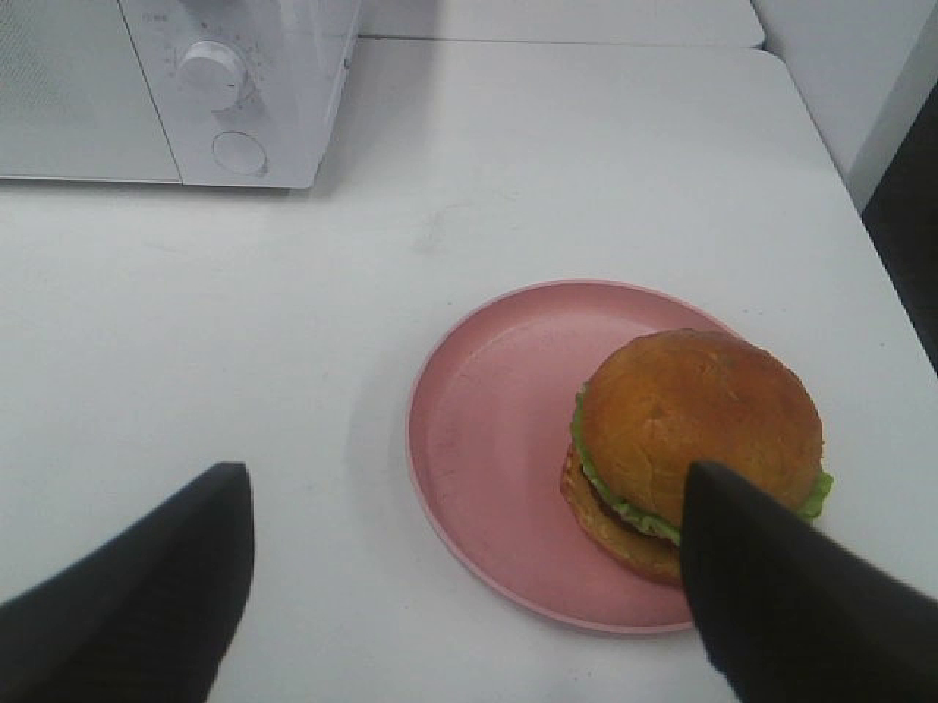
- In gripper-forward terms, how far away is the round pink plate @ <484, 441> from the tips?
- Looks like 252 millimeters.
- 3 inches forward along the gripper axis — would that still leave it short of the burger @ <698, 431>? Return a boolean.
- True
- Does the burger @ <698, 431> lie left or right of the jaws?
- Looks like right.
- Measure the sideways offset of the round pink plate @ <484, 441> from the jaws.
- That's 13 millimeters to the right.
